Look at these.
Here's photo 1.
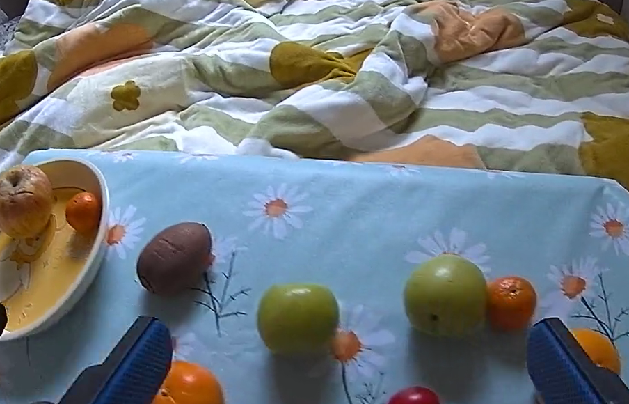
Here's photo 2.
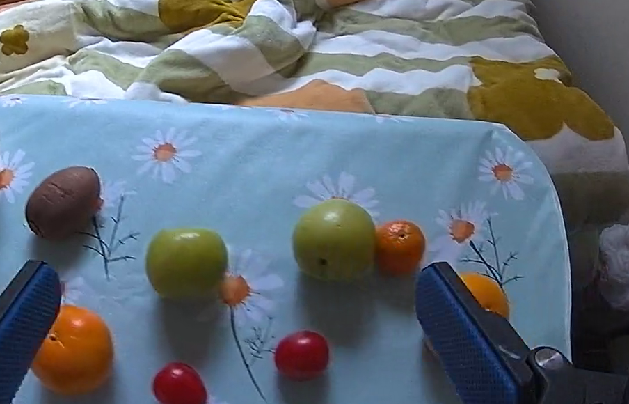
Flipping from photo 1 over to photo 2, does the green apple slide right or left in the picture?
left
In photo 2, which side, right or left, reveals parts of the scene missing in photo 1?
right
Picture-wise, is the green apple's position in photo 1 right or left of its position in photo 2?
right
